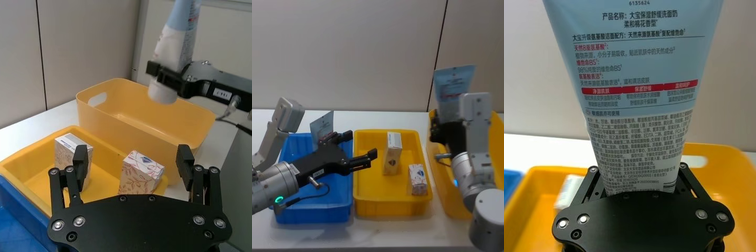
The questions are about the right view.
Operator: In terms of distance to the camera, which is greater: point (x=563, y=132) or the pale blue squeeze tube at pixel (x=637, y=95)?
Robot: point (x=563, y=132)
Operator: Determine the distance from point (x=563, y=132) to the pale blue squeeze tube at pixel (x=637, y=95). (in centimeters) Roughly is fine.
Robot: about 48 cm
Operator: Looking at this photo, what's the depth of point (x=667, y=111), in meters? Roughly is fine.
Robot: about 0.09 m
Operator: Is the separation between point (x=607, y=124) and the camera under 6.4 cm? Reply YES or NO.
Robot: NO
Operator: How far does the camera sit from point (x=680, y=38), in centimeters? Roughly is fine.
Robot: about 7 cm
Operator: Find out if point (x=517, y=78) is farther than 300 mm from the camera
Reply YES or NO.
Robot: YES
